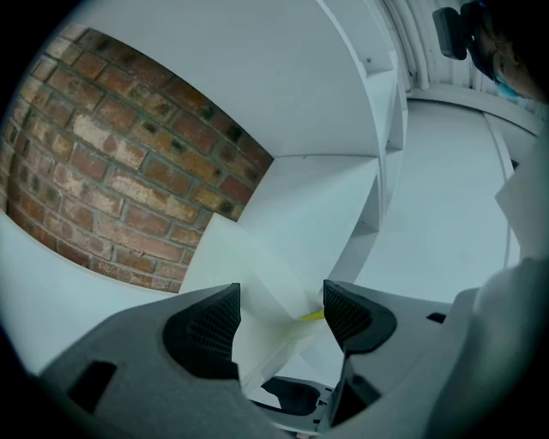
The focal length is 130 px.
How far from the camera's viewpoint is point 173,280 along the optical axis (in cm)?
29.5

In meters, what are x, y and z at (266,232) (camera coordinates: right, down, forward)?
(-0.016, 0.022, 0.213)

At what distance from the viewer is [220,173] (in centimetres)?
29.7

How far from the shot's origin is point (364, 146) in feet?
0.432

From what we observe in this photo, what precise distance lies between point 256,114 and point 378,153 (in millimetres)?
191

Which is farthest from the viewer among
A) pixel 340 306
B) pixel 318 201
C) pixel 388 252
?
pixel 388 252

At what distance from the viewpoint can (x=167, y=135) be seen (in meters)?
0.196

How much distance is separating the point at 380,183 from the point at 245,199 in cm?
31.7

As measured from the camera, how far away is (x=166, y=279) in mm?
282

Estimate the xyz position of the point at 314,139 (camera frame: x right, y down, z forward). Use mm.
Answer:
(57, -121, 173)

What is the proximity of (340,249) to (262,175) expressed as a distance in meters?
0.310

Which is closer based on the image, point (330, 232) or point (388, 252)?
point (330, 232)

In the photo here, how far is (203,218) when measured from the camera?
307 mm

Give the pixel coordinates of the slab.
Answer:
(274,291)

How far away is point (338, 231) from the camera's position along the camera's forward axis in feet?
0.454

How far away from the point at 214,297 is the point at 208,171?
0.296 m

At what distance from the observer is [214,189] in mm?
301

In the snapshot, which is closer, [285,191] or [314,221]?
[314,221]
